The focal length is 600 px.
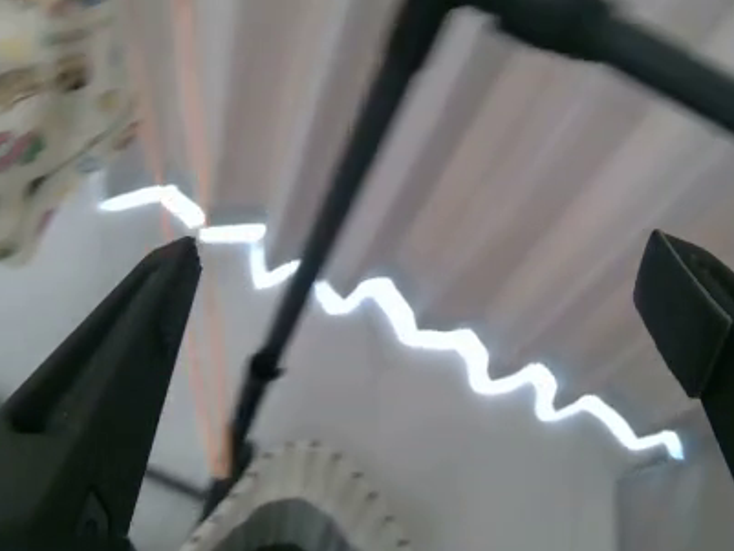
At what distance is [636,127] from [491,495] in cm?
89.0

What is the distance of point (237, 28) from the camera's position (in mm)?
916

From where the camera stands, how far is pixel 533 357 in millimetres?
1282

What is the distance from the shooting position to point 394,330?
1447 millimetres

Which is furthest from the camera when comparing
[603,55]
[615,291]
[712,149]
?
[615,291]

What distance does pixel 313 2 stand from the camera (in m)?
0.830

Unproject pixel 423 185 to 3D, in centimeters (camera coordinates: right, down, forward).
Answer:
(10.0, -15.6, 102.5)

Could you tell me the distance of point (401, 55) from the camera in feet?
0.968

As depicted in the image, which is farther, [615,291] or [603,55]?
[615,291]

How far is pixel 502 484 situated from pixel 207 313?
2.542 ft

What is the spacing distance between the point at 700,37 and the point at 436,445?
3.235ft

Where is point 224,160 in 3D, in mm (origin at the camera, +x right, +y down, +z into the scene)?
(-277, -225, 1153)

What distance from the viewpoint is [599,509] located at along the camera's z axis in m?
1.394

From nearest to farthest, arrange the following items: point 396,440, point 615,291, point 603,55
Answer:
1. point 603,55
2. point 615,291
3. point 396,440

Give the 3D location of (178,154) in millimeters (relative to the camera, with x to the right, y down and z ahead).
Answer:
(-380, -245, 1197)

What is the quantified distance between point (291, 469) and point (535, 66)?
67.4 cm

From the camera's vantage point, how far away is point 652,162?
82.5cm

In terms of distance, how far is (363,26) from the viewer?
832 mm

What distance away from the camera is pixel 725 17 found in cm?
62.1

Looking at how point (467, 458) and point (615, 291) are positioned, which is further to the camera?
point (467, 458)

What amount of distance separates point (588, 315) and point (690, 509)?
519 mm

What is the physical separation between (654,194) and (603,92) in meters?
0.192

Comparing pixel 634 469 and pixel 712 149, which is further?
pixel 634 469
